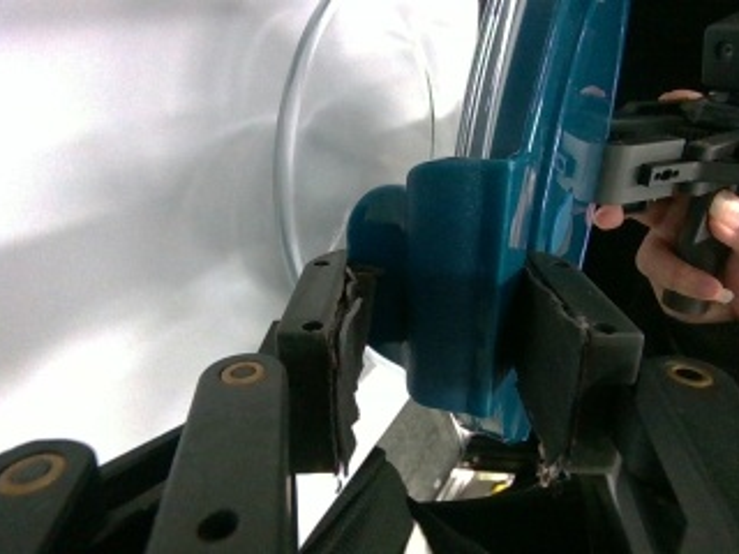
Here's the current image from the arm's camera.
> In the actual world, point [657, 370] is how far from point [105, 236]? [inches] No need to be exact. Leave out the unit.
5
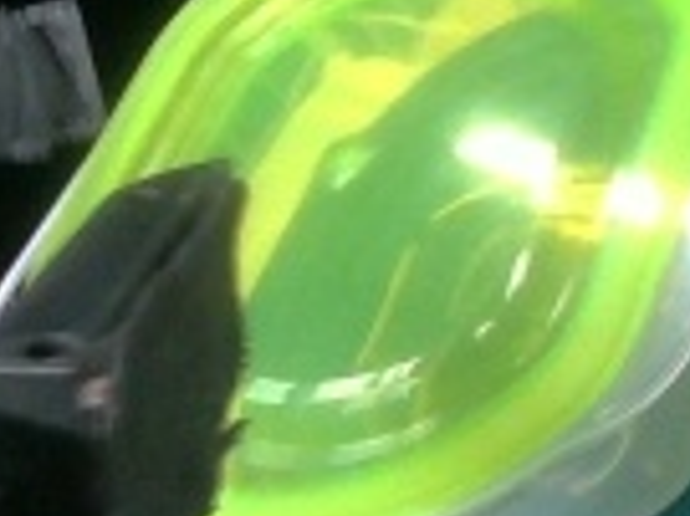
> In the actual world, point [43, 421] is how far from point [84, 109]? [inches] No need to be exact. Leave out the unit.
5
